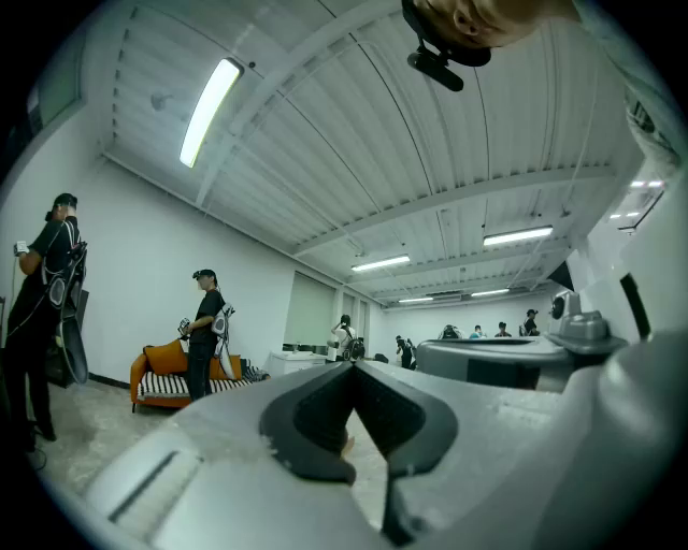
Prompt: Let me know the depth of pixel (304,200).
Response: Estimated at 200 centimeters.

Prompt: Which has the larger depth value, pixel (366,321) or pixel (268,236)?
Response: Pixel (366,321) is the farther one.

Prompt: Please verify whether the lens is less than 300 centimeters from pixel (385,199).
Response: Yes.

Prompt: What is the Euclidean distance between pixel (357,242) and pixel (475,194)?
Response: ~189 centimeters

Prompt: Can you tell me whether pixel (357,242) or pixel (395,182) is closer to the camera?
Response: Pixel (395,182) sits closer.

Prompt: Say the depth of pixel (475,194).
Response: Somewhere near 140 centimeters.

